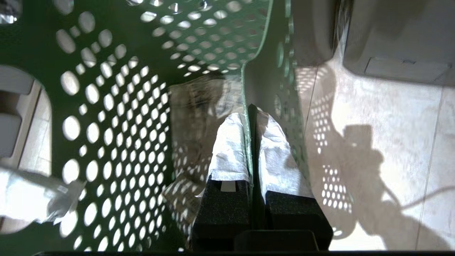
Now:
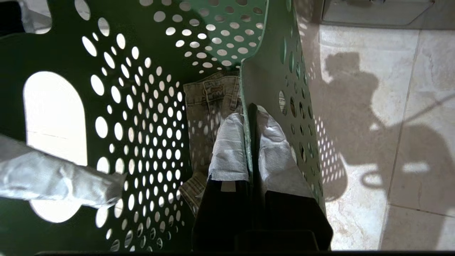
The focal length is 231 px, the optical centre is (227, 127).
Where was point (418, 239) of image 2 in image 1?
out of view
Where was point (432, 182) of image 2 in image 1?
out of view
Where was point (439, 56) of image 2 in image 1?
out of view
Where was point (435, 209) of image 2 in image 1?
out of view
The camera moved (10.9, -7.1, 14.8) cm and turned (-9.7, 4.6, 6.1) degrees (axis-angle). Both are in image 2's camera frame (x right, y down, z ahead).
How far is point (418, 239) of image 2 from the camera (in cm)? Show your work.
Same point in image 1: out of view, so can't triangulate
Depth by eye ≈ 49.4 cm
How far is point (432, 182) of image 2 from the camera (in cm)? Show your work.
Same point in image 1: out of view, so can't triangulate
Depth by eye ≈ 47.6 cm
